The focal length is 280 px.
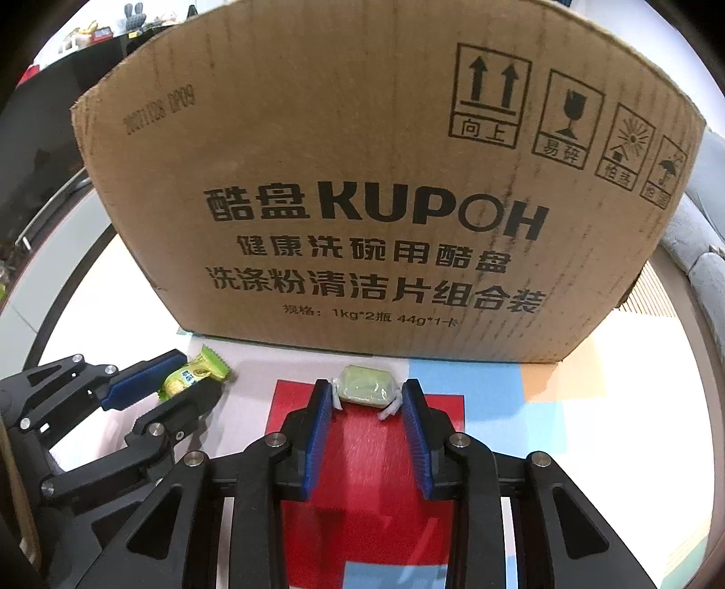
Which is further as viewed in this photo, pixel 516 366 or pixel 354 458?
pixel 516 366

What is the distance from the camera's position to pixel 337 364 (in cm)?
13.8

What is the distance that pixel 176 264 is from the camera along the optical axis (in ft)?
0.310

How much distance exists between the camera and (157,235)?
0.081 metres

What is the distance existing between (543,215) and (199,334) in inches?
7.10

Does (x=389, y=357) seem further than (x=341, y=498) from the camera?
Yes

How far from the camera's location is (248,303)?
0.368ft

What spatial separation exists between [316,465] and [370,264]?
0.212ft

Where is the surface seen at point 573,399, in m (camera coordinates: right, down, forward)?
(0.114, 0.048, 0.117)

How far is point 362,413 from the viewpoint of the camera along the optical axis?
0.122 m

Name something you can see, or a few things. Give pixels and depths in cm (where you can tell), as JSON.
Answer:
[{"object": "pale green wrapped candy", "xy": [366, 385], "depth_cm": 11.8}, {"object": "box", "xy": [385, 181]}]

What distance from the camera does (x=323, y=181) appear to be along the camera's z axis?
0.078 meters

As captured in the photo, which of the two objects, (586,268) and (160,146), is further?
(586,268)

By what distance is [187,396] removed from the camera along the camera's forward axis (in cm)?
9.6

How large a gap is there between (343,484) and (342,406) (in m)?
0.037

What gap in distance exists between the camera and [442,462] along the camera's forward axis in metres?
0.066

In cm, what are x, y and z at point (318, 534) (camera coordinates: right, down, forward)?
(-2.0, 9.3, 8.8)

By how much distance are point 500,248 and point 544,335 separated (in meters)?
0.062
